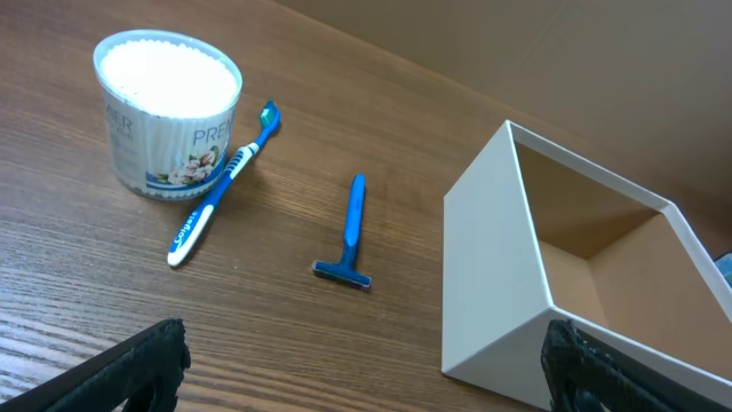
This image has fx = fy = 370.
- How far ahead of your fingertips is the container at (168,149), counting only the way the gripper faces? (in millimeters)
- 143 mm
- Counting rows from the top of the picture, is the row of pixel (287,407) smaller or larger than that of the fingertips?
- larger
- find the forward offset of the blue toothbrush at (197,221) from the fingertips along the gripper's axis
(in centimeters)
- 14.5 cm
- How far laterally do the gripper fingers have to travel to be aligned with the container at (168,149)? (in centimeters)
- left: 11.8 cm
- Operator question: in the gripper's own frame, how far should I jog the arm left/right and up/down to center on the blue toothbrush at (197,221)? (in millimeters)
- left: 112 mm / down: 44 mm
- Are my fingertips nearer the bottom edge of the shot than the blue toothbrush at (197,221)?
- yes
